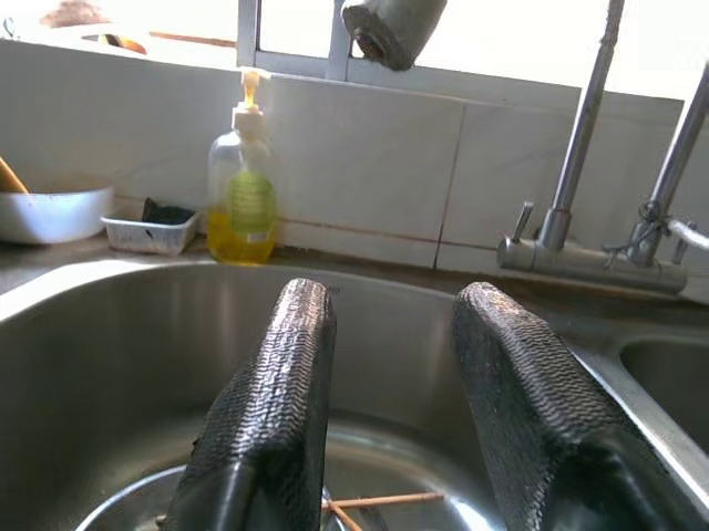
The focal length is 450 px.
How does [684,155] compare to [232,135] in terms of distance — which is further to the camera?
[232,135]

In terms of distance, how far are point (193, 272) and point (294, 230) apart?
0.13m

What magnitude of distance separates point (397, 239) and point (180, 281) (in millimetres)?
238

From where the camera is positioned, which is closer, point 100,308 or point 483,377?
point 483,377

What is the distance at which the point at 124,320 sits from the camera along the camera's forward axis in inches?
15.93

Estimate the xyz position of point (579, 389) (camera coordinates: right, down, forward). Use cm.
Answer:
(3.1, 1.8, 6.2)

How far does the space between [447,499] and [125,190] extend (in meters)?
0.47

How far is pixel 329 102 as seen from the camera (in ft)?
1.57

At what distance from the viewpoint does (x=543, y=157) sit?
479 millimetres

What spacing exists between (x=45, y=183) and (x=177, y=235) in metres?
0.20

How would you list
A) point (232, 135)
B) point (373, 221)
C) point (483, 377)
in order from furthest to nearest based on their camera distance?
point (373, 221), point (232, 135), point (483, 377)

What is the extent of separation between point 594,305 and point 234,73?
17.89 inches

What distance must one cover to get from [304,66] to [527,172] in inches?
11.45

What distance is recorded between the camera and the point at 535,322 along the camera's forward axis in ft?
0.26

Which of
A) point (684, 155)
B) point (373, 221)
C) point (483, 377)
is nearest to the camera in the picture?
point (483, 377)

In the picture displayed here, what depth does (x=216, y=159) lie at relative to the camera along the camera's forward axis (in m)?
0.45

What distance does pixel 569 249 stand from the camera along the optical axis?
0.40 metres

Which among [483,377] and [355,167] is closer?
[483,377]

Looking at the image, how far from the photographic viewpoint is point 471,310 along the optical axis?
0.09 metres

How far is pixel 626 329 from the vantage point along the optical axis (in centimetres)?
43.3

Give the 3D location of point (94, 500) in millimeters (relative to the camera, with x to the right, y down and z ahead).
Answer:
(-214, 197, 364)

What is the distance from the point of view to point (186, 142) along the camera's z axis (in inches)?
19.44

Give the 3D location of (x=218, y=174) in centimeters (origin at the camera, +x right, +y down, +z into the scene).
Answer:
(-13.8, -8.5, 44.7)
